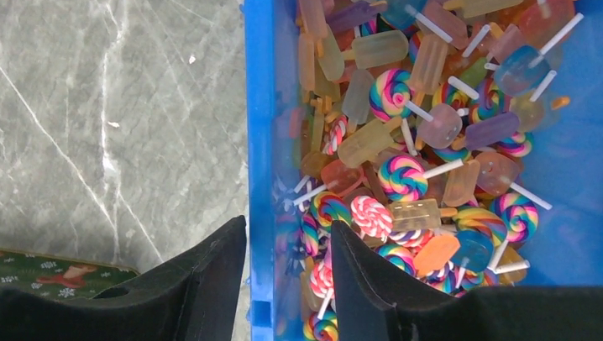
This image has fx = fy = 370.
Q: The surface at (x=180, y=45) — depth?
A: 45.7 centimeters
B: 13.9 centimeters
C: 25.2 centimeters
A: C
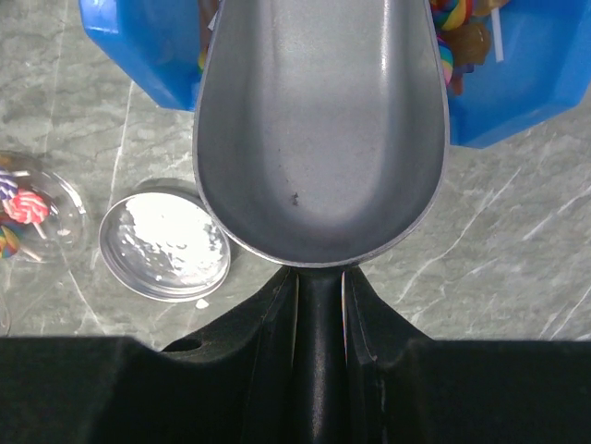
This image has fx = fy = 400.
Q: The surface at (x=164, y=229) — depth?
A: 97.4 centimeters
B: 28.2 centimeters
C: 52.4 centimeters
A: B
